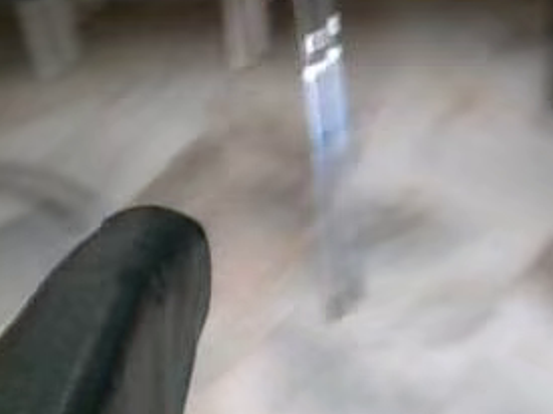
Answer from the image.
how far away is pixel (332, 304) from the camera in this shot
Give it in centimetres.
Around 113.6 centimetres

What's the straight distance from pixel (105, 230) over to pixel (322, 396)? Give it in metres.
Around 0.956 metres

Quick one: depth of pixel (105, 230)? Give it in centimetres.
Around 9.6 centimetres

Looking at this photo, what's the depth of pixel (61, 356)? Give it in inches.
Around 2.7 inches

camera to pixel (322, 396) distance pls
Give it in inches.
Around 40.1 inches

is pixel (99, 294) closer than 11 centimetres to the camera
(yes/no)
Yes

